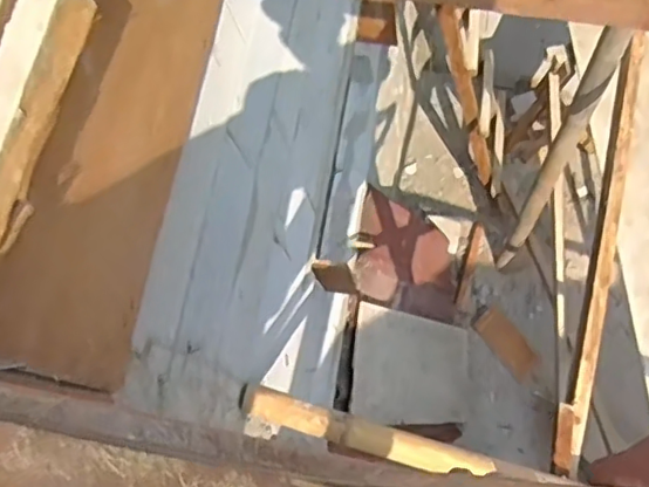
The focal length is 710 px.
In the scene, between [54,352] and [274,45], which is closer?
[54,352]

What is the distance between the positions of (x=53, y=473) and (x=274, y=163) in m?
1.145

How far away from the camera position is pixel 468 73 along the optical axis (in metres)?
2.832

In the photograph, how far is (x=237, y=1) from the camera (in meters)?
1.208

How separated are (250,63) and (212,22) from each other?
8.71 inches

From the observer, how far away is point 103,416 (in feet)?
1.685

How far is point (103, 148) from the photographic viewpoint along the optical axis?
84.6 cm

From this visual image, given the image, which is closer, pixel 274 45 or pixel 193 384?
pixel 193 384

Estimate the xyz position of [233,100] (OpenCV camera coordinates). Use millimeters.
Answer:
(-158, -255, 1276)

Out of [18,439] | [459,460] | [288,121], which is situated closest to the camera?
[18,439]

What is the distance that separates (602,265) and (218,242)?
0.965m

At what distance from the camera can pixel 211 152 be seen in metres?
1.211

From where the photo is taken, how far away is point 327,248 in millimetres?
2653

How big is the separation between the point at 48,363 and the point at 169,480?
383 millimetres

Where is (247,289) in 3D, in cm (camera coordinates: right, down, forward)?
(-15.6, 9.6, 149.2)

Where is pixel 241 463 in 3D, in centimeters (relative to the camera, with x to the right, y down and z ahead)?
(-5.4, 14.6, 48.0)

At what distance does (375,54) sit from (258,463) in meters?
2.523

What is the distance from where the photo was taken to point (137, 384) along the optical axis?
1038 mm

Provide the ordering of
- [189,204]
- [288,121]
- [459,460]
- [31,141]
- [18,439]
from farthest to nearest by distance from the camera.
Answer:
[288,121]
[459,460]
[189,204]
[31,141]
[18,439]

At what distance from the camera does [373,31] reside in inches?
103.89

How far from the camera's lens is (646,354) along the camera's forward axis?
2.401 metres

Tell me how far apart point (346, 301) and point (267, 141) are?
1.385 meters

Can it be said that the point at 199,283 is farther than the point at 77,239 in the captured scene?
Yes
